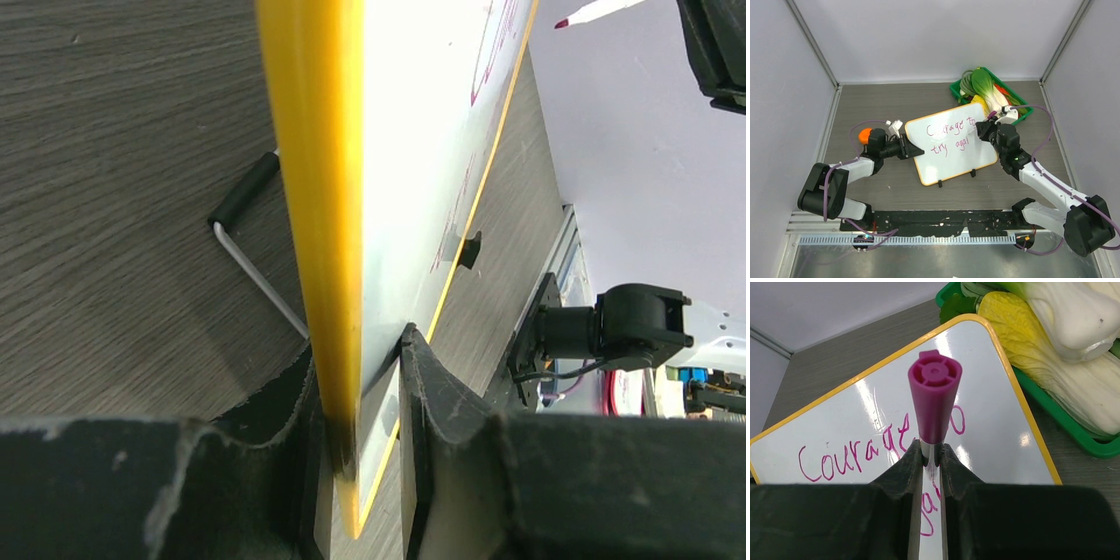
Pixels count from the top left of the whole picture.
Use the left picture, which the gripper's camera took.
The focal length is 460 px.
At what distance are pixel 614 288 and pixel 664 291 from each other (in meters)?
0.05

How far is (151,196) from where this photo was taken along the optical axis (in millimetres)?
183

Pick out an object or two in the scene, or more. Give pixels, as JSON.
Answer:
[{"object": "black-tipped wire leg", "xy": [244, 193]}]

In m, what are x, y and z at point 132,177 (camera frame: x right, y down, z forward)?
(-0.094, -0.041, 0.177)

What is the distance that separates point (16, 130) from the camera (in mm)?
148

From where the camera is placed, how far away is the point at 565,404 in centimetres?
64.4

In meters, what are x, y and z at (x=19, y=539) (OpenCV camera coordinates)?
(-0.023, 0.016, 0.029)

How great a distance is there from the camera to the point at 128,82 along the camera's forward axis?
0.18 meters

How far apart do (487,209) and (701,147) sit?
1.226ft

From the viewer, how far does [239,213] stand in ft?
0.70

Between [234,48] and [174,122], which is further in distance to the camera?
[234,48]

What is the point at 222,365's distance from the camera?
20.5cm

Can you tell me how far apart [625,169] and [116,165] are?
2.265ft

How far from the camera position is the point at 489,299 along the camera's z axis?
0.46m

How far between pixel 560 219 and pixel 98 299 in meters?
0.67

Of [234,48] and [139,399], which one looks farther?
[234,48]

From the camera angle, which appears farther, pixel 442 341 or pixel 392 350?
pixel 442 341

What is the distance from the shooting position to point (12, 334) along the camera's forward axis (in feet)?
0.47
